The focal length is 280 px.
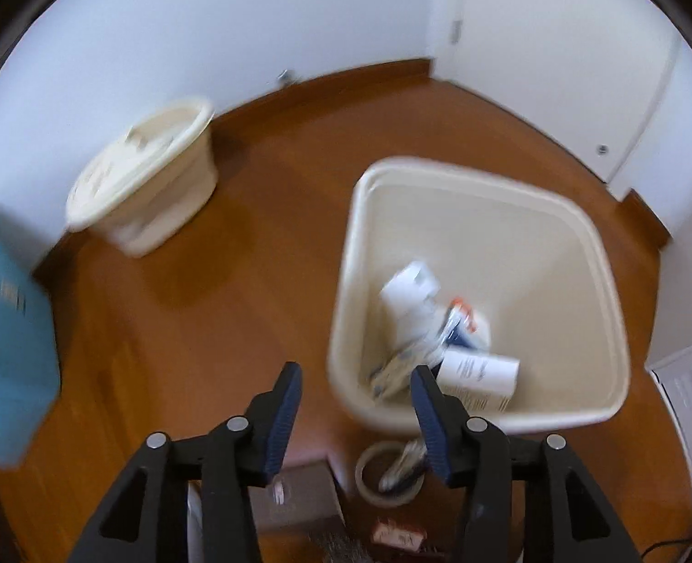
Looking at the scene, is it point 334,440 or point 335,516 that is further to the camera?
point 334,440

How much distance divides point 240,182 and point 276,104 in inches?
15.37

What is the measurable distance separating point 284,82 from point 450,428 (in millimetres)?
986

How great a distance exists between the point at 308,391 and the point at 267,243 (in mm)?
272

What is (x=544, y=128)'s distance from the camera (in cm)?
74.8

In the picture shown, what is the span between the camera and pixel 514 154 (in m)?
0.647

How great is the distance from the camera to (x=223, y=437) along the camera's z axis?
0.066m

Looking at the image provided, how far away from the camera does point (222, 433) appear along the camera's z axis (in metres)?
0.067

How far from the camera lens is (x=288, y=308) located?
43.1 cm

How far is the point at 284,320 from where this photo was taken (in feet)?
1.384

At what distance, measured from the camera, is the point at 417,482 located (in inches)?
11.55

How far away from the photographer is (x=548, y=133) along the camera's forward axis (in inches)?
29.30

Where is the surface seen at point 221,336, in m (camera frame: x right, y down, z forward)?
(-0.200, 0.085, 0.410)

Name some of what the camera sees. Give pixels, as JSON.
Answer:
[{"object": "cream bin", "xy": [481, 282]}]

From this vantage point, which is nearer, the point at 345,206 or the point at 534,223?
the point at 534,223

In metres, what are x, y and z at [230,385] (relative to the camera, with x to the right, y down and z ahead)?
(-0.173, 0.152, 0.372)

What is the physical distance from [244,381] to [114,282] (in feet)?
1.353

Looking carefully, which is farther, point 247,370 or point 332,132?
point 332,132
